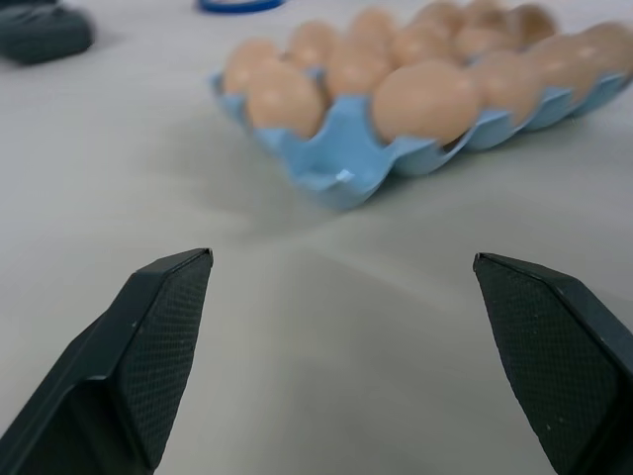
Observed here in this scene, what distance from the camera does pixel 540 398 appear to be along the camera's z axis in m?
0.07

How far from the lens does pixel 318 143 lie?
19.5cm

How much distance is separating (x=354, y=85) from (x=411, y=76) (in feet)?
0.10

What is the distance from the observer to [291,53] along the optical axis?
24.2 cm

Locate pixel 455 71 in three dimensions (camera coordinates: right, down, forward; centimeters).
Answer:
(7.2, -8.6, 19.9)

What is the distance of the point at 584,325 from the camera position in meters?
0.06

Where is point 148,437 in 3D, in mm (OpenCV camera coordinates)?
(-28, 34, 65)

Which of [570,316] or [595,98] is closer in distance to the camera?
[570,316]

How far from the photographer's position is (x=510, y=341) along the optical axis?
8.6 cm

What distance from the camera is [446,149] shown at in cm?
20.4

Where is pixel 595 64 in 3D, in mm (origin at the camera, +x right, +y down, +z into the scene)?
(157, -97, 215)

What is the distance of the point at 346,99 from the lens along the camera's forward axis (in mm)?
200

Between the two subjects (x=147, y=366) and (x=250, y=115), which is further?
(x=250, y=115)

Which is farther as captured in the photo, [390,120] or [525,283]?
[390,120]

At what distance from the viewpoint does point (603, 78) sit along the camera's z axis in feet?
0.73

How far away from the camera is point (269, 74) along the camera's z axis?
0.666ft

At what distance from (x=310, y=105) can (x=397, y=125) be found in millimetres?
46

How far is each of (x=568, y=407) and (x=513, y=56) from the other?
0.678 feet

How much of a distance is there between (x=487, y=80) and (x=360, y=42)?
0.08 metres

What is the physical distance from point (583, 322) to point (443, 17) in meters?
0.26

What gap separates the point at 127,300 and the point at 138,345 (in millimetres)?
10
